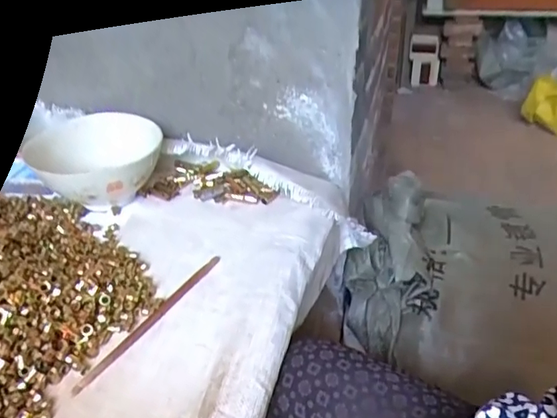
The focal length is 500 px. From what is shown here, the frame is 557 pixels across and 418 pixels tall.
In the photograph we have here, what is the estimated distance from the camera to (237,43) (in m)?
0.556

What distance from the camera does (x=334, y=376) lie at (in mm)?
411

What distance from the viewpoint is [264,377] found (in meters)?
0.397

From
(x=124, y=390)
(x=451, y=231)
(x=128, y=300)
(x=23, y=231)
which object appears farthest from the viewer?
(x=451, y=231)

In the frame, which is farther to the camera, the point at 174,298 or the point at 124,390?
the point at 174,298

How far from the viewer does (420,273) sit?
0.750 meters

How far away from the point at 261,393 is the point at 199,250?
0.630ft

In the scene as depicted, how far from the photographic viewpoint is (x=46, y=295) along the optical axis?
1.463 feet

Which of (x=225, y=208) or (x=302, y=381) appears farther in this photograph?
(x=225, y=208)

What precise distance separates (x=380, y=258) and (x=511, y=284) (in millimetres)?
207

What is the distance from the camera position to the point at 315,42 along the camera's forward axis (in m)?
0.529

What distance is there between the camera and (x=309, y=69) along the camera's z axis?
55.9 cm

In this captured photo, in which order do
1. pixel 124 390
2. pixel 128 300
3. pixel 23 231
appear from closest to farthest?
pixel 124 390 < pixel 128 300 < pixel 23 231

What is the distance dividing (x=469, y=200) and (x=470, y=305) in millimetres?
294

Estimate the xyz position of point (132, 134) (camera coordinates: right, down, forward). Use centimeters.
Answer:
(-17.8, -9.2, 62.3)

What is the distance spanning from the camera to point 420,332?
28.29 inches

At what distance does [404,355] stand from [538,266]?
11.12 inches

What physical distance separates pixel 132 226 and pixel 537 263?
62.8cm

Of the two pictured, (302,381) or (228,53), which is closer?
(302,381)

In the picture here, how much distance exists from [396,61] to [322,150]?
140.0 cm

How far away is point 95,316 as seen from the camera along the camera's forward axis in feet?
1.488

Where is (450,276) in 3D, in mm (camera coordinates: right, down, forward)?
(268, 105, 773)

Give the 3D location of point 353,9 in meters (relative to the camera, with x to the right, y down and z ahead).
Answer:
(0.071, -0.188, 0.471)
